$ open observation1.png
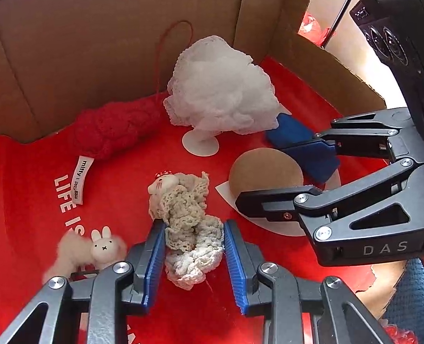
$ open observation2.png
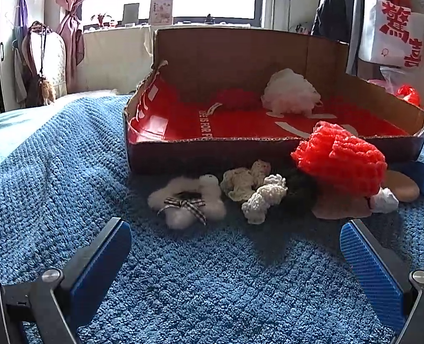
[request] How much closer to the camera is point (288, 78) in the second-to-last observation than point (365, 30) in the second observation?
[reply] 67.5 cm.
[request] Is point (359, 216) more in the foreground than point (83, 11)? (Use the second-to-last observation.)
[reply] Yes.
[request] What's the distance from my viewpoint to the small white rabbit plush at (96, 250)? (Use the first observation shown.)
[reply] 10.5 cm.
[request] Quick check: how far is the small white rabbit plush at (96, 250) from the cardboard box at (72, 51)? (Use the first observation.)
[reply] 14.2 cm.
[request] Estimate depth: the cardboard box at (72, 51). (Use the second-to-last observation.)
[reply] 12.0 cm.
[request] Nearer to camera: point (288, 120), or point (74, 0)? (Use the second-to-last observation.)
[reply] Point (74, 0).
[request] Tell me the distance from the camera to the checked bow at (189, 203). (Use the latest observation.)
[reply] 19.3 cm.
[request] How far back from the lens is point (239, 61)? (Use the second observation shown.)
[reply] 43.2 cm.
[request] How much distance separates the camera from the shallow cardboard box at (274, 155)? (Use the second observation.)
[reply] 23.4 cm.
